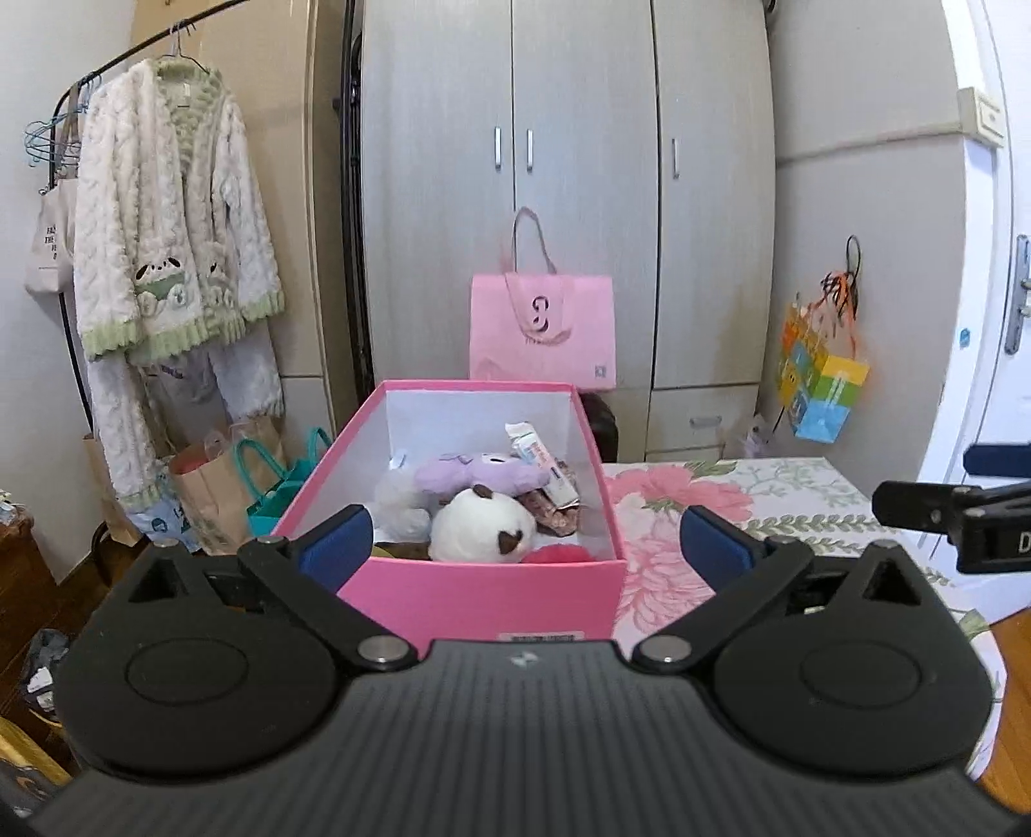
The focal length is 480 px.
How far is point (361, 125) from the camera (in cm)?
93.7
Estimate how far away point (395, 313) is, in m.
1.104
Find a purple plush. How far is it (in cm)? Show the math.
Location: (449, 475)
Endpoints: (415, 474), (549, 476)
Apparent size = √((549 − 415)² + (476 − 474)²) = 134 px
True size ≈ 11.2 cm
Distance = focal length × true size / apparent size = 480 × 11.2 / 134 = 40.1 cm
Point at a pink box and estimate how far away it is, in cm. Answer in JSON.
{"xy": [427, 420], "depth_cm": 51.6}
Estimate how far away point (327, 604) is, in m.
0.070
